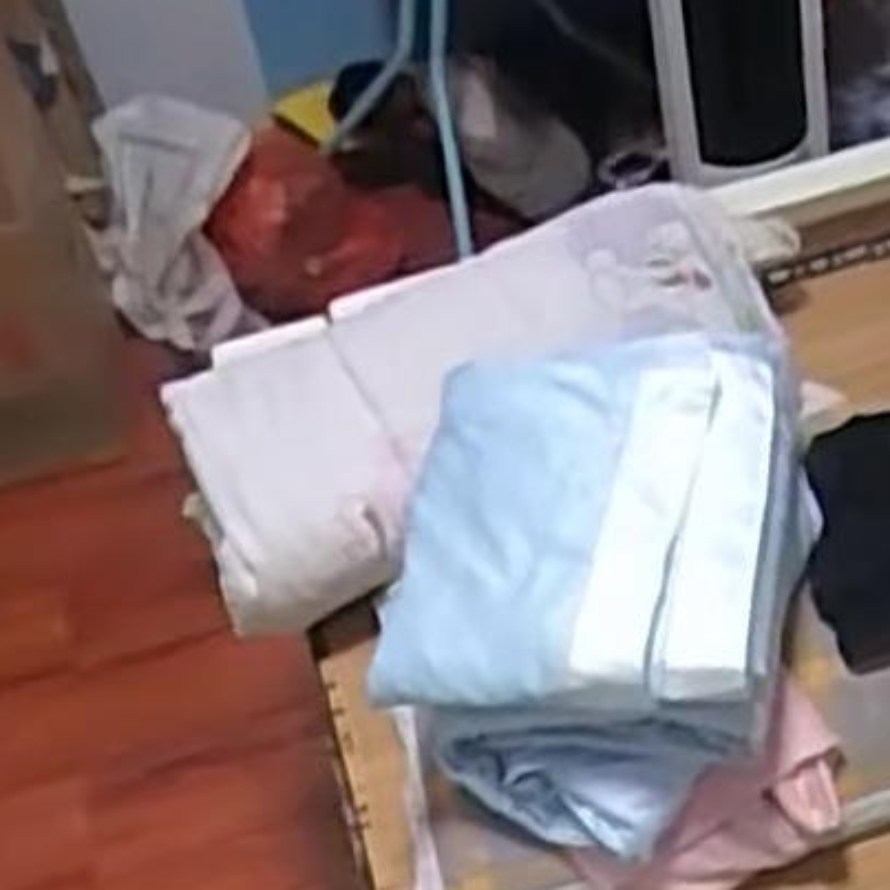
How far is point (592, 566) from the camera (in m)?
0.985
